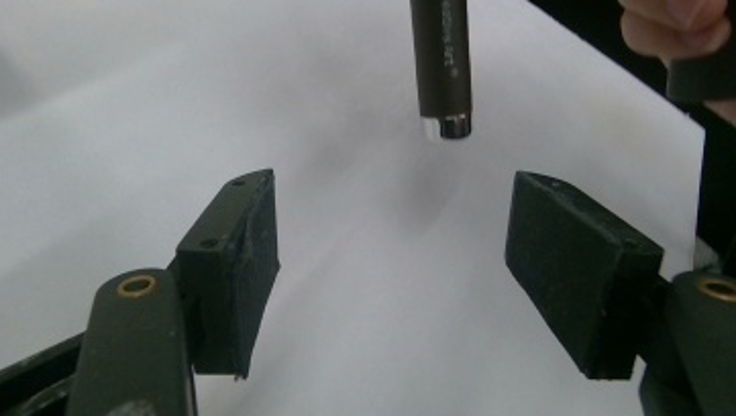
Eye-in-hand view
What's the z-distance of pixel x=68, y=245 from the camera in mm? 140
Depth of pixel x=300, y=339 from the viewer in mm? 155
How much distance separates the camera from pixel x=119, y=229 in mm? 149
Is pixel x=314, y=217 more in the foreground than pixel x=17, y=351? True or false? False
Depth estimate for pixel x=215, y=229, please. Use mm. 76
